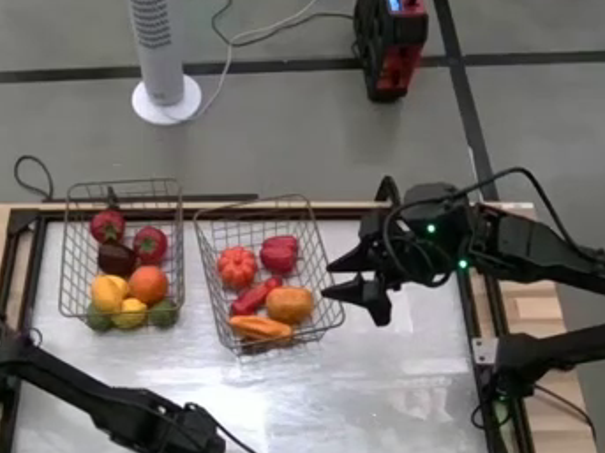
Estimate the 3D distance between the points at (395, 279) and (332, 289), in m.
0.087
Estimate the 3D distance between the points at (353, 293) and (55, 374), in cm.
40.3
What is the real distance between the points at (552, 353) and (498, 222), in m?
0.289
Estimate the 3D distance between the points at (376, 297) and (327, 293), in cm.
10.1
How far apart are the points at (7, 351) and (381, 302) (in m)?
0.457
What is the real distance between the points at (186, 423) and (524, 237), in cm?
55.2
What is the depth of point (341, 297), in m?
0.781
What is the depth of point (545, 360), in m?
0.863
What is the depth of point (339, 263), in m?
0.833
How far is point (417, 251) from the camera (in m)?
0.727
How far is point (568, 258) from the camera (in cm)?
66.2
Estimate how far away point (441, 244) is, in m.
0.684
